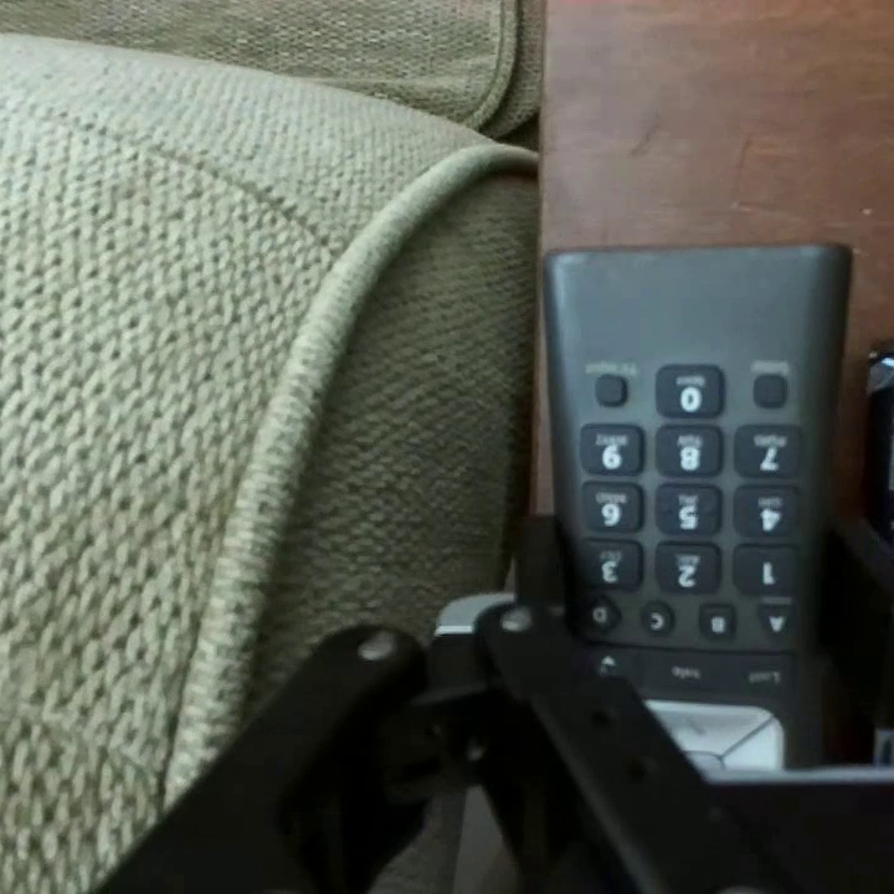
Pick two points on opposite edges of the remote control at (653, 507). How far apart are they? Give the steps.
True size ≈ 4.6 cm
Opposite edges: (556, 510), (829, 504)
Size in pixels = √((829 - 556)² + (510 - 504)²) = 273 px
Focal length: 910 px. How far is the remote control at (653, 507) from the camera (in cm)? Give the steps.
Depth = focal length × true size / size in pixels = 910 × 4.6 / 273 = 15.3 cm
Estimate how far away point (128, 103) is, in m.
0.187
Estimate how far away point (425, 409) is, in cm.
18.8
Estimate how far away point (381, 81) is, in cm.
39.2
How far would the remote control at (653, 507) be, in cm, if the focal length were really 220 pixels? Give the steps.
Depth = focal length × true size / size in pixels = 220 × 4.6 / 273 = 3.7 cm
